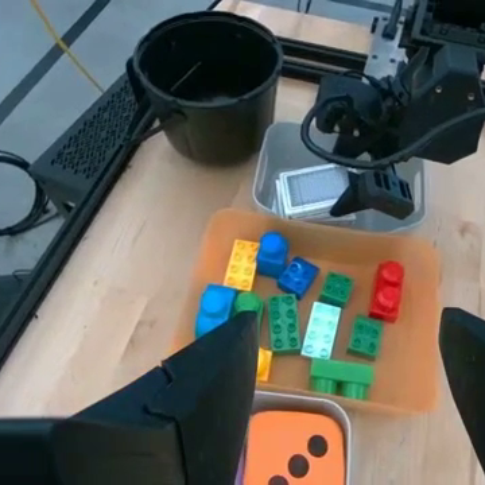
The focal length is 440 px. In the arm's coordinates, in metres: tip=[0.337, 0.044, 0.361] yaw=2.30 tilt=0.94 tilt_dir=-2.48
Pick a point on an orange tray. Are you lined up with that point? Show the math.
Orange tray: pixel (418, 391)
Spot straight below the gripper: (292, 470)
Gap right in the image: about 0.137 m
Gap up in the image: about 0.087 m
Image right, in the arm's axes = (cos(yaw), sin(yaw)) = (cos(2.30), sin(2.30)) = (-0.666, 0.746)
Image up, in the arm's axes = (-sin(yaw), cos(yaw)) = (-0.746, -0.666)
Move = gap right * image right + gap up * image up = 0.137 * (-0.666, 0.746) + 0.087 * (-0.746, -0.666) = (-0.156, 0.044) m
New position = tip + move = (0.337, 0.044) + (-0.156, 0.044) = (0.181, 0.088) m
Distance to move = sqrt((-0.156)^2 + 0.044^2) = 0.162 m
Lined up (within 0.02 m)? 0.162 >= 0.02, so no
